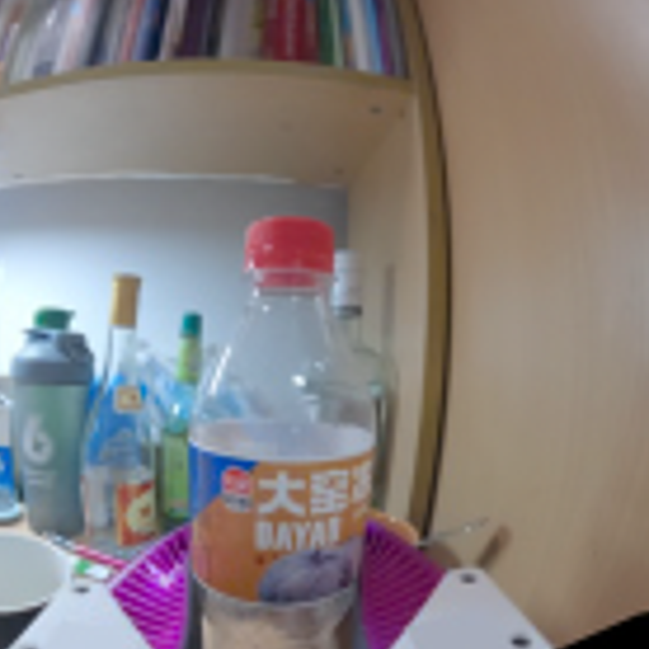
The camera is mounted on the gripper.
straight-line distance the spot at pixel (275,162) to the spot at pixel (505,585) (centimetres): 52.8
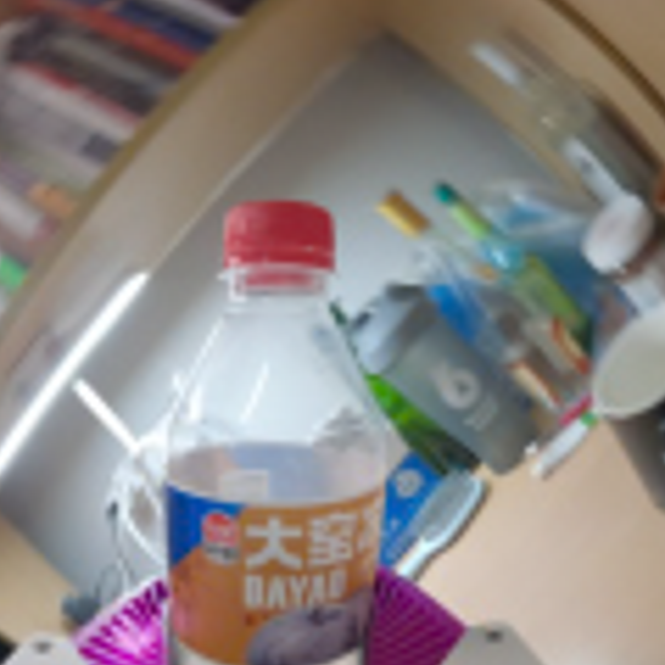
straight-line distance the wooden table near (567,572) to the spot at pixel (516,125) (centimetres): 58.3
